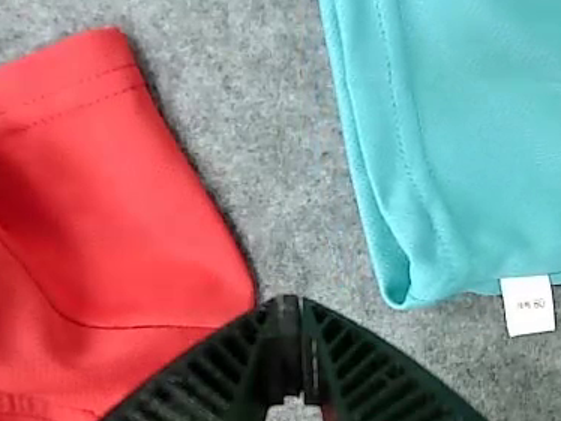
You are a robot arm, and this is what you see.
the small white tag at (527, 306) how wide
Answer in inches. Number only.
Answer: 0.6
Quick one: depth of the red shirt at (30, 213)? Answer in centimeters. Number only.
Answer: 20.4
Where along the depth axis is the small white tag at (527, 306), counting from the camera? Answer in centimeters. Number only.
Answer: 21.2
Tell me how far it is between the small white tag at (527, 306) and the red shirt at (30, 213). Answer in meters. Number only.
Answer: 0.153
